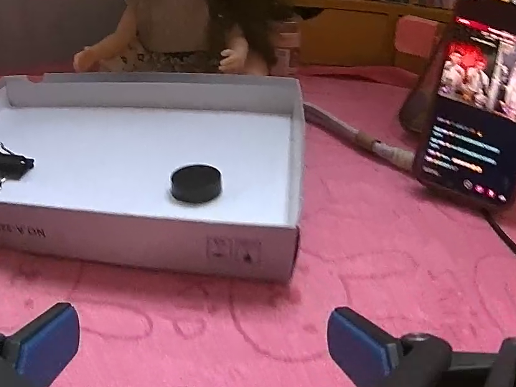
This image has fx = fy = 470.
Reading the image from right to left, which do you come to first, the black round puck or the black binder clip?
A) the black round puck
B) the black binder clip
A) the black round puck
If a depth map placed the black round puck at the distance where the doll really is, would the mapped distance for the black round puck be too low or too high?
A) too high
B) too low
A) too high
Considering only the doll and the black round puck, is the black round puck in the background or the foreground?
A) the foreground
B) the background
A) the foreground
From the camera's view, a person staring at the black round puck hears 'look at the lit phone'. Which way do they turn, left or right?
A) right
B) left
A) right
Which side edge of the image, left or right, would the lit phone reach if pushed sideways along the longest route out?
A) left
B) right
A) left
